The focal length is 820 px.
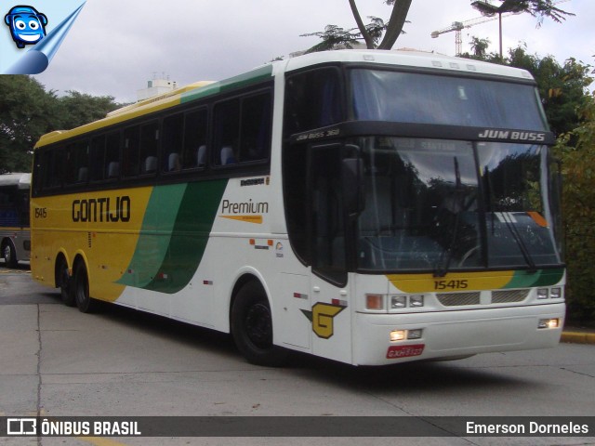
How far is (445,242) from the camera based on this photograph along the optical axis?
8.37 meters

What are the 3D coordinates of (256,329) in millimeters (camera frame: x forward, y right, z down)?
(10180, -512, 1317)

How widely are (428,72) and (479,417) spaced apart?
365cm

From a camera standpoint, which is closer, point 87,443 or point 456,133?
point 87,443

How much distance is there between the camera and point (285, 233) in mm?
9320

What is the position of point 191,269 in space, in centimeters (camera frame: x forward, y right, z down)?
(1166, -149, 67)

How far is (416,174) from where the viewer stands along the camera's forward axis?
8.34 m

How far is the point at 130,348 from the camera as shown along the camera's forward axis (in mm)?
11828

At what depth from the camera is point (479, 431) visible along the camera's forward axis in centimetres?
710

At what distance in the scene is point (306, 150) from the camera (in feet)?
29.5

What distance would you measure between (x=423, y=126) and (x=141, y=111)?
6.37 m

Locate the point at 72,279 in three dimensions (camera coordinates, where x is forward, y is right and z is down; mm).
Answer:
(16750, -4590, 1145)

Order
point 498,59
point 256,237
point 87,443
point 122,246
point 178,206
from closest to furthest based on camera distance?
point 87,443 → point 256,237 → point 178,206 → point 122,246 → point 498,59

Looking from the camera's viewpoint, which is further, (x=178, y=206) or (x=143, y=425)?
(x=178, y=206)

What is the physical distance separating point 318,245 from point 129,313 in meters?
8.70

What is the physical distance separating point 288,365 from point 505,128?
12.7 feet

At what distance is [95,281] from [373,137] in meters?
8.74

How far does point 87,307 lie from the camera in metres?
16.1

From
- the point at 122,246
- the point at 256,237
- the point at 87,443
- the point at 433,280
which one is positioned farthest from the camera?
the point at 122,246

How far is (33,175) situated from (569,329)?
1208cm

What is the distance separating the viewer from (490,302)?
852 centimetres

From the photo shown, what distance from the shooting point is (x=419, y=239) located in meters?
8.27

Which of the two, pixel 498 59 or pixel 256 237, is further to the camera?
pixel 498 59
